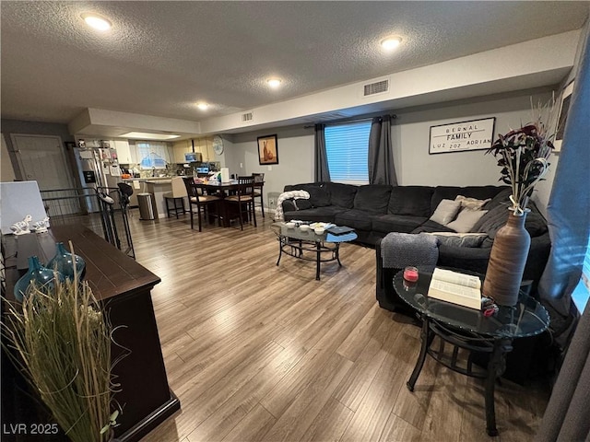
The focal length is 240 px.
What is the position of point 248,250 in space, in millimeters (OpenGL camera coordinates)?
(-704, -453, -3664)

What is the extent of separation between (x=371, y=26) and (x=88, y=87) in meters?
3.62

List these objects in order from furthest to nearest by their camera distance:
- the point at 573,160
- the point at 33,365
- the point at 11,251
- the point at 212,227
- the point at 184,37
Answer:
the point at 212,227 > the point at 184,37 > the point at 11,251 > the point at 573,160 > the point at 33,365

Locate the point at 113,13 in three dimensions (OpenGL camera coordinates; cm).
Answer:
(-132, 151, -177)

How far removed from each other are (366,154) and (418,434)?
420 centimetres

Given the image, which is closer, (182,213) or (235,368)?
(235,368)

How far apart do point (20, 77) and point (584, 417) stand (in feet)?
16.7

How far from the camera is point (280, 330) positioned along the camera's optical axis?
192cm

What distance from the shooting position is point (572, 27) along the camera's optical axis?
82.7 inches

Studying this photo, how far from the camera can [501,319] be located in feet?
3.75

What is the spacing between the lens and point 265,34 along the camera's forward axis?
2.13 meters

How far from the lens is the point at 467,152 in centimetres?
353

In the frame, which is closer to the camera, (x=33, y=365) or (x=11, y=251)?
(x=33, y=365)

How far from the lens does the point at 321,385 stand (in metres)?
1.45

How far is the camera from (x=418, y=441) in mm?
1139

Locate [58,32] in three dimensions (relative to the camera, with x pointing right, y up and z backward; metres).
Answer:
(-1.92, 1.53, -1.97)

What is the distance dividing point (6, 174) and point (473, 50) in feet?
27.9

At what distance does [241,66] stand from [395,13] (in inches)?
67.1

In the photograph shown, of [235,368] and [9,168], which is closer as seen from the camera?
[235,368]

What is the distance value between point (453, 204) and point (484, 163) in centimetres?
93

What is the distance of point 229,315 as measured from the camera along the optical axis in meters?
2.12

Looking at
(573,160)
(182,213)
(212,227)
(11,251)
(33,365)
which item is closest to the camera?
(33,365)

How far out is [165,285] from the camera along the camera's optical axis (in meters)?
2.66
